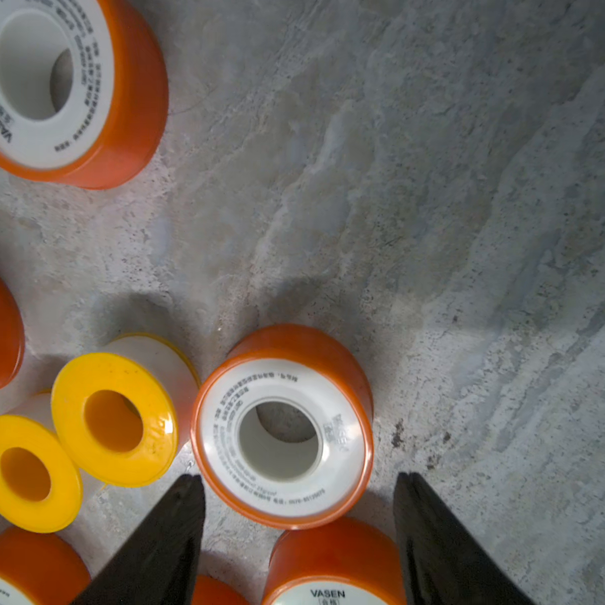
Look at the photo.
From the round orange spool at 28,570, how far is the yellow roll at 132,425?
115 millimetres.
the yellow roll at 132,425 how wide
57 millimetres.
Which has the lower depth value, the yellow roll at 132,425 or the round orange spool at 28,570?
The yellow roll.
